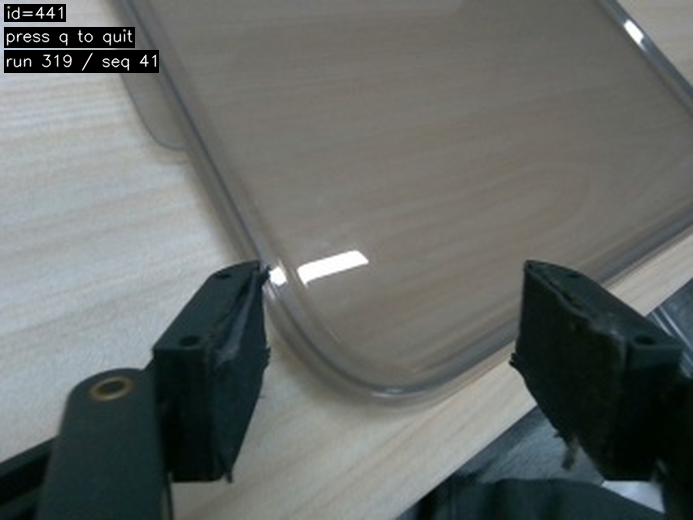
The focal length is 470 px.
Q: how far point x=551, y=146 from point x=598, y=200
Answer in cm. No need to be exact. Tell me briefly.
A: Somewhere around 3 centimetres.
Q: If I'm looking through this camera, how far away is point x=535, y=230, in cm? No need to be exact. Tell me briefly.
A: About 19 centimetres.
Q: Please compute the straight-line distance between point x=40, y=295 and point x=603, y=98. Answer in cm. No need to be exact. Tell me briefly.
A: About 28 centimetres apart.
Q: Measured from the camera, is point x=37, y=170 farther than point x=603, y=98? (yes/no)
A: No.
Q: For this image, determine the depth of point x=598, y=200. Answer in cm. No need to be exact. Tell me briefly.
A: 22 centimetres from the camera.
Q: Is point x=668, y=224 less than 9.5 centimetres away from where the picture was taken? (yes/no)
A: No.
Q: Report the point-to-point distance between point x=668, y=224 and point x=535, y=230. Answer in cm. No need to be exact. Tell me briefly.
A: Around 9 centimetres.
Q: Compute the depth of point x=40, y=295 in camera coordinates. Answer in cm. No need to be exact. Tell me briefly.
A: Somewhere near 11 centimetres.
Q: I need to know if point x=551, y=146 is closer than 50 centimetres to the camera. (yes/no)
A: Yes.
